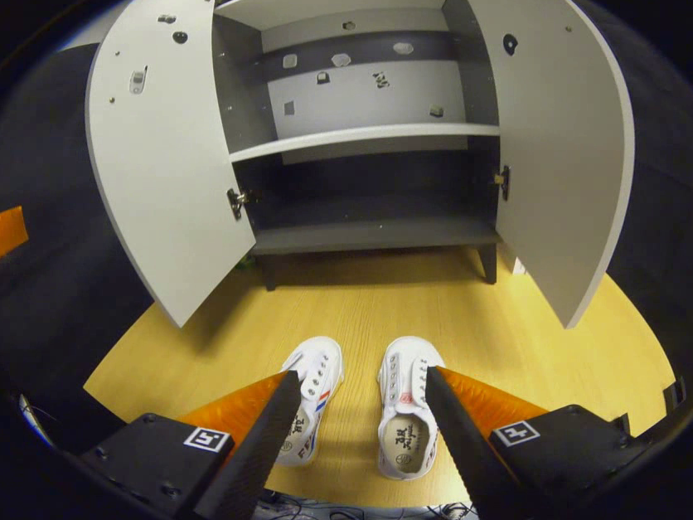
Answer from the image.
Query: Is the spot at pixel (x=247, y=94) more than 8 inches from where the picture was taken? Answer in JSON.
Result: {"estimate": true}
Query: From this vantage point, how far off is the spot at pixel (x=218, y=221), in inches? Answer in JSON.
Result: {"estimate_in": 15.5}
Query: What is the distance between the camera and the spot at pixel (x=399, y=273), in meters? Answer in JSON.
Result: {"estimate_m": 0.563}
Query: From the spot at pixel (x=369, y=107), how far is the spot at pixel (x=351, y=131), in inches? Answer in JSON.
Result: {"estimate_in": 10.6}
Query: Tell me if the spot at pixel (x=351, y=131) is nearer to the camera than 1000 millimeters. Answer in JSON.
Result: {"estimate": true}
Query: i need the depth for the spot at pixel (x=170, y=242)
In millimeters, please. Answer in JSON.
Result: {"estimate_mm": 295}
